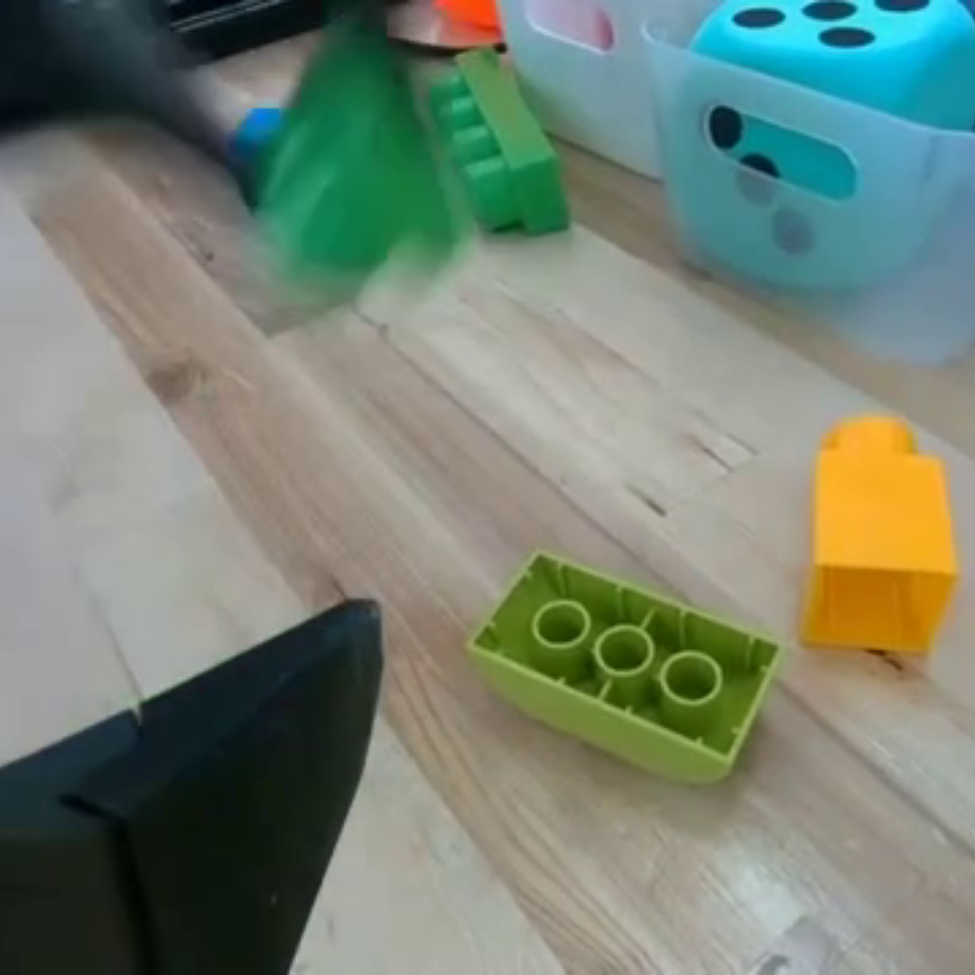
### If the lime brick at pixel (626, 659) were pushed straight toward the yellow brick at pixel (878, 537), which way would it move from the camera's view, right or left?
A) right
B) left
A

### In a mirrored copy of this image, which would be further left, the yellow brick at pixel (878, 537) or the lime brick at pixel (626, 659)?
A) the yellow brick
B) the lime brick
A

